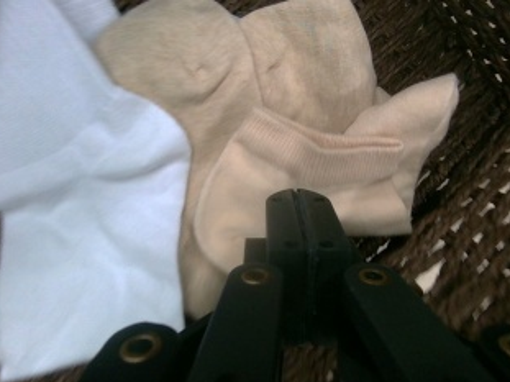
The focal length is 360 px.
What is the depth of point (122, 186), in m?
0.160
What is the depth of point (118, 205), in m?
0.160
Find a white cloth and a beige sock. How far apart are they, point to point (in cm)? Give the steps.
White cloth: at (81, 151), depth ≈ 15.2 cm
Beige sock: at (305, 33), depth ≈ 16.1 cm
Difference across the image ≈ 11.2 cm
Depth difference = 16.1 - 15.2 = 0.9 cm
Straight-line distance = √(difference across the image² + depth difference²) = √(11.2² + 0.9²) = 11.2 cm
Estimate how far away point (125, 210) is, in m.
0.160
